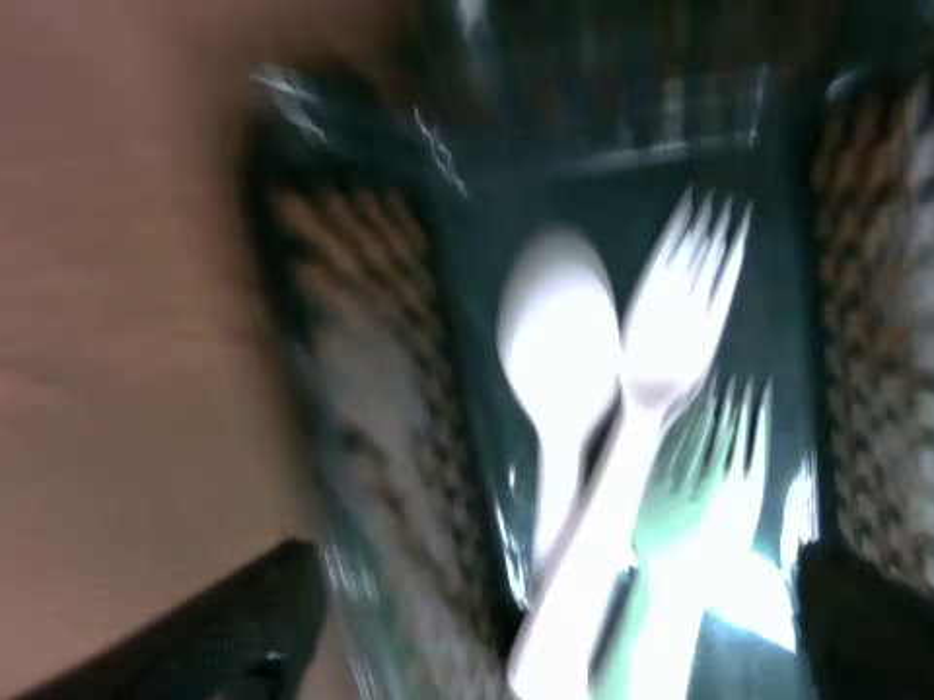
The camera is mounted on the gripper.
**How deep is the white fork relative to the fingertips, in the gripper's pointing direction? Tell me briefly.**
About 3.9 inches.

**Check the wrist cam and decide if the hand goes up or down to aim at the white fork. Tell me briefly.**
The gripper should go up.

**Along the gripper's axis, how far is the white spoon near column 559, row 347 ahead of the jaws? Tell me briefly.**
3.7 inches more.

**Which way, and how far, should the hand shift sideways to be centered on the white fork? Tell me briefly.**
It comes to 1.6 inches right.

